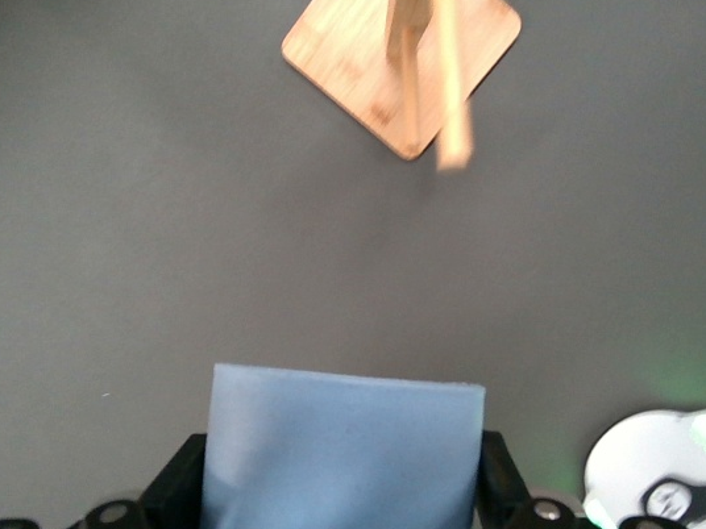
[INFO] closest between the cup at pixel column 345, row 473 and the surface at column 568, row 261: The cup at pixel column 345, row 473.
